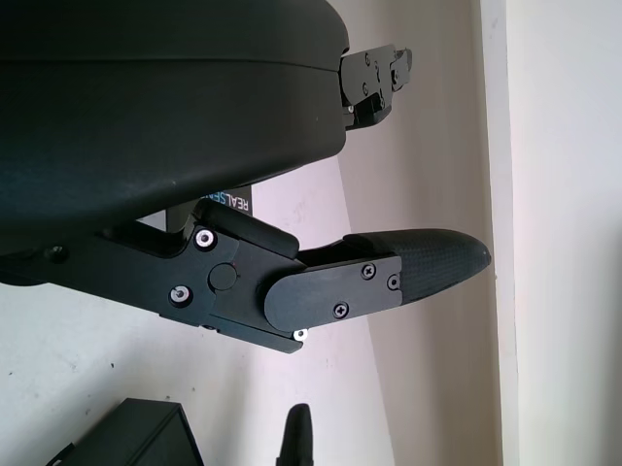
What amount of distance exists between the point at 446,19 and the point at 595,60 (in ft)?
0.527

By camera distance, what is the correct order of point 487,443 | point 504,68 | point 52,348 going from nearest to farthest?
1. point 52,348
2. point 504,68
3. point 487,443

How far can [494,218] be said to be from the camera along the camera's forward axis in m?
0.437

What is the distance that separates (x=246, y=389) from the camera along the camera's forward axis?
0.824 feet

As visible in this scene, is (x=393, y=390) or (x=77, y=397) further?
(x=393, y=390)

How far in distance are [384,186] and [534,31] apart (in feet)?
0.774

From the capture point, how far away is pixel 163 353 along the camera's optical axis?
19.0cm

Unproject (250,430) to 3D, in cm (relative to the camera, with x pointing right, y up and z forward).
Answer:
(-4.0, -13.3, 24.9)

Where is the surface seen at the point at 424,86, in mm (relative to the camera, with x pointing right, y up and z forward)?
(137, 172, 457)

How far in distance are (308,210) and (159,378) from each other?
0.240m

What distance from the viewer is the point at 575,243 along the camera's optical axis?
462mm

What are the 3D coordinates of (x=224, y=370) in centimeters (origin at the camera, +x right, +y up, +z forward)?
(-5.3, -8.6, 23.2)

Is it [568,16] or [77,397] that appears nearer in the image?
[77,397]

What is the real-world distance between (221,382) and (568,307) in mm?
466

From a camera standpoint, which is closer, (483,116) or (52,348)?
(52,348)

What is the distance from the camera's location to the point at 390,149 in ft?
1.619

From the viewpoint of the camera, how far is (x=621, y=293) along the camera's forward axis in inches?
18.24

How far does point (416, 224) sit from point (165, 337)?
390 mm

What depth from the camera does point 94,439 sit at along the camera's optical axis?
144 millimetres

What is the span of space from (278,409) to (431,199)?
1.074 feet

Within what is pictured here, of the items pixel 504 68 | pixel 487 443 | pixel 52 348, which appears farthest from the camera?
pixel 487 443

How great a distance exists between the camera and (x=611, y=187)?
431 mm

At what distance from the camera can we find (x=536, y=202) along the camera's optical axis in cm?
46.1
